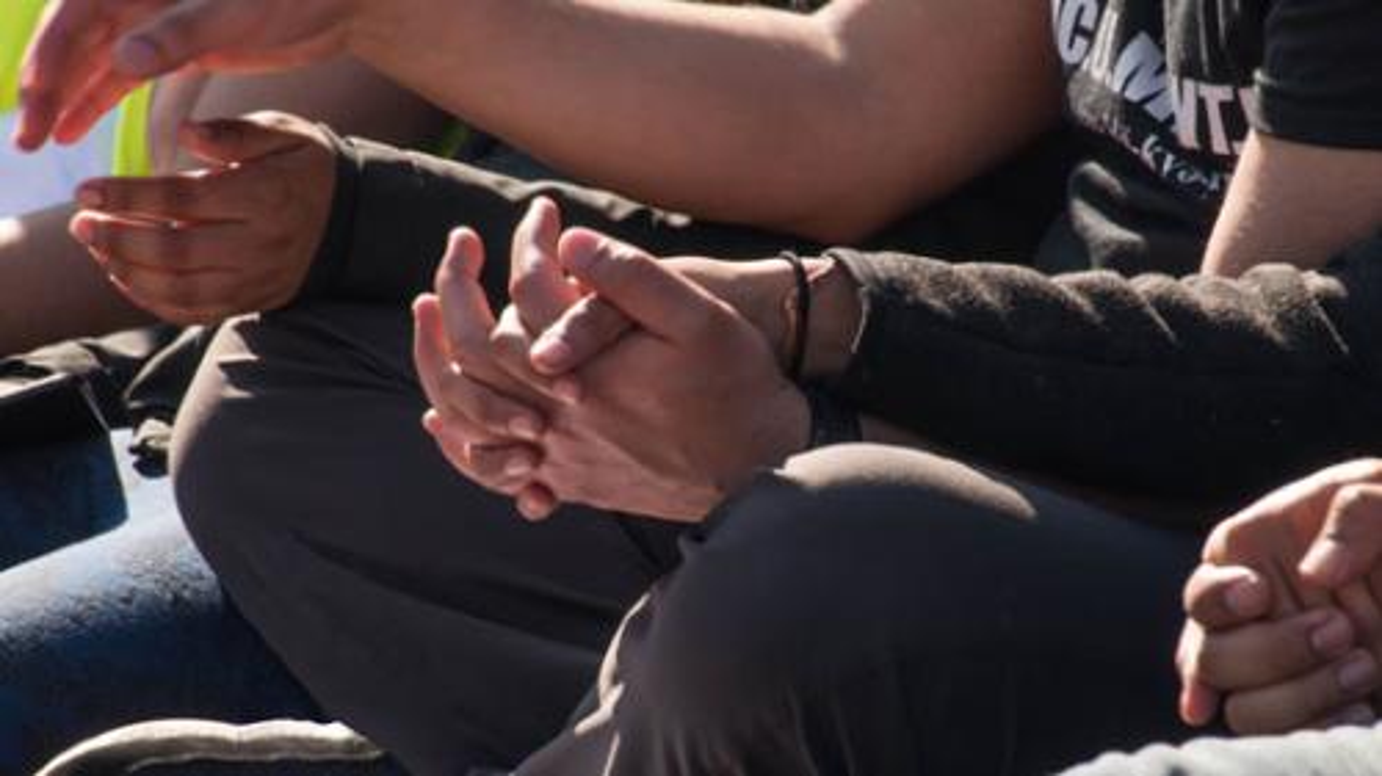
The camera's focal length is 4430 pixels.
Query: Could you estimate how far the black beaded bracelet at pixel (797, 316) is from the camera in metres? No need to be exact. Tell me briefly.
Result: Depth: 2.1 metres.
